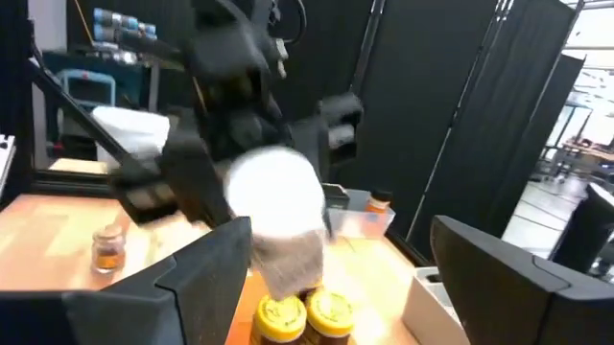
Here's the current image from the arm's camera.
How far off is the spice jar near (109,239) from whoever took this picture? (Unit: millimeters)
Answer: About 417 mm from the camera.
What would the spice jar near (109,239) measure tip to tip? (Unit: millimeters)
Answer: I'd guess 65 mm.
